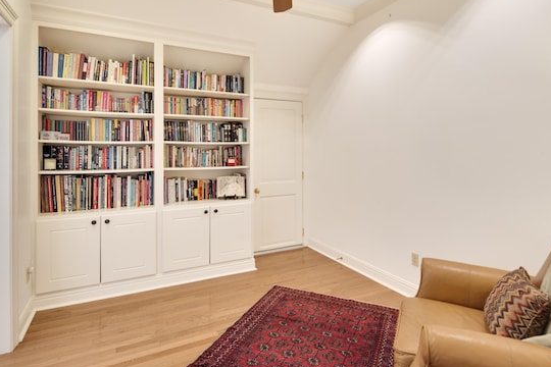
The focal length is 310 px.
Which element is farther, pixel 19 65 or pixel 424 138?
pixel 424 138

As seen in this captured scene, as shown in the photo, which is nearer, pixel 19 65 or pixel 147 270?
pixel 19 65

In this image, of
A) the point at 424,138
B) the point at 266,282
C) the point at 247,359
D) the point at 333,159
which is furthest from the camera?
the point at 333,159

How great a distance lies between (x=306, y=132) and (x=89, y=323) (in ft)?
10.4

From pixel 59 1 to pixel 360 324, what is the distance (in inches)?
138

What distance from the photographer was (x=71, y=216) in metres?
2.71

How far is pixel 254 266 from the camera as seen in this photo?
11.6 ft

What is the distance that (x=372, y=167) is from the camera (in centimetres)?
317

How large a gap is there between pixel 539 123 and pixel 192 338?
265 centimetres

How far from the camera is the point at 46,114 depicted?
2872mm

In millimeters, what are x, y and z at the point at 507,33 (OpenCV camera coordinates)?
(1540, -998, 1999)

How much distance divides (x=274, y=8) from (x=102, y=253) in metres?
2.47

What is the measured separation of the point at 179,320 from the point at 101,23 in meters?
2.58

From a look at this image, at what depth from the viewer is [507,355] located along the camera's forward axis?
103 centimetres

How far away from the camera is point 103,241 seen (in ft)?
9.27

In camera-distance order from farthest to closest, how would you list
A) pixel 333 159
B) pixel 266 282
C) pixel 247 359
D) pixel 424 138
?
pixel 333 159 → pixel 266 282 → pixel 424 138 → pixel 247 359

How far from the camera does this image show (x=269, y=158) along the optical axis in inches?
162

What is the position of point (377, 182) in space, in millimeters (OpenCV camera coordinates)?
(1027, -7, 3130)

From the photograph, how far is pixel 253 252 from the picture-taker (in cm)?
378

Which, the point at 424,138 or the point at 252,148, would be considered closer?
the point at 424,138

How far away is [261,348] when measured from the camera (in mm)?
2070

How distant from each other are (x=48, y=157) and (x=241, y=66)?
6.86 feet

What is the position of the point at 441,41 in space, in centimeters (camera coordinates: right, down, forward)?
(133, -114, 244)
